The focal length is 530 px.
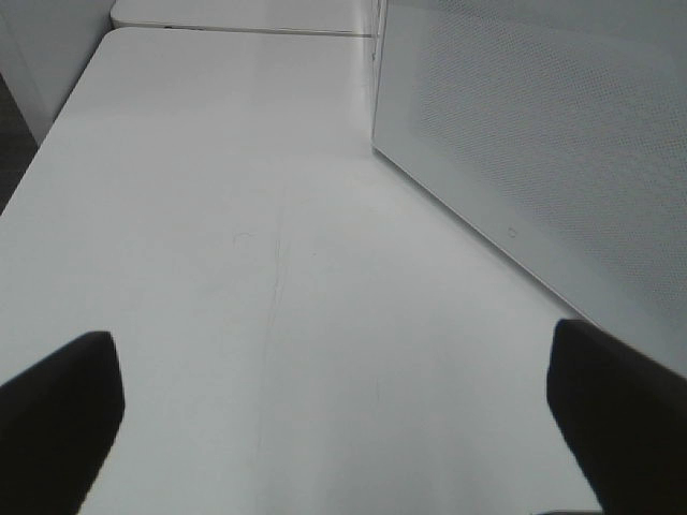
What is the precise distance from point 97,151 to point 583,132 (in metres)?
0.444

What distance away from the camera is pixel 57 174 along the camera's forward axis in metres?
0.512

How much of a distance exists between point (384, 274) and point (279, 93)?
0.277 meters

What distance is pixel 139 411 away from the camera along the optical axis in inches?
14.10

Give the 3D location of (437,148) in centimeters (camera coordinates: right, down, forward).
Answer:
(8.5, -7.6, 46.9)

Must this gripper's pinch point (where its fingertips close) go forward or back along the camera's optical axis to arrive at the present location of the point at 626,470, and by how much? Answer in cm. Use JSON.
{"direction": "back", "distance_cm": 2.5}

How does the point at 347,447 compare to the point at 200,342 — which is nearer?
the point at 347,447

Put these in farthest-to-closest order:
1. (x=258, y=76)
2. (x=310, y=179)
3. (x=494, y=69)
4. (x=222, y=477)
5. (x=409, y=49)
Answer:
(x=258, y=76) → (x=310, y=179) → (x=409, y=49) → (x=494, y=69) → (x=222, y=477)

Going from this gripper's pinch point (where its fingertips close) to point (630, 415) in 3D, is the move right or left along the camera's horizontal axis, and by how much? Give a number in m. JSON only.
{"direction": "right", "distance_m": 0.051}

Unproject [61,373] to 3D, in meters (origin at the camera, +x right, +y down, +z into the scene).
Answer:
(-0.051, 0.025, 0.097)

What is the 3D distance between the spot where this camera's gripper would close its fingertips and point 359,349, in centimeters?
27.8

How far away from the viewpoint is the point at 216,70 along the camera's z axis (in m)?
0.636

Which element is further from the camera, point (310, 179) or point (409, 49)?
point (310, 179)

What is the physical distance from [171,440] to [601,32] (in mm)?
360

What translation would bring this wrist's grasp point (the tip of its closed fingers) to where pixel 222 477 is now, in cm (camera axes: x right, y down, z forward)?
(-7.4, 12.0, 21.0)

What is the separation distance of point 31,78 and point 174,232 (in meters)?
0.237

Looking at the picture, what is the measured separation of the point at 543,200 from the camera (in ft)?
1.283

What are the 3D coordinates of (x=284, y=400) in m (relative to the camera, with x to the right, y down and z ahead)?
(-0.039, 0.115, 0.365)

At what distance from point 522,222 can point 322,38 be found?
401 mm

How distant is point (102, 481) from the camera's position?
1.077 feet

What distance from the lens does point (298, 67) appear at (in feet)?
2.114

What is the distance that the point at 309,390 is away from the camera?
0.371m

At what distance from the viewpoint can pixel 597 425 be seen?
10.4cm

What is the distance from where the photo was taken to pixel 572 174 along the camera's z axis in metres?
0.359

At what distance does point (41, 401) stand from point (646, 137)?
0.323m

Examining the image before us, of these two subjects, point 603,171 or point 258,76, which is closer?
point 603,171

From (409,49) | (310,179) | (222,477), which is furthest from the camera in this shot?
(310,179)
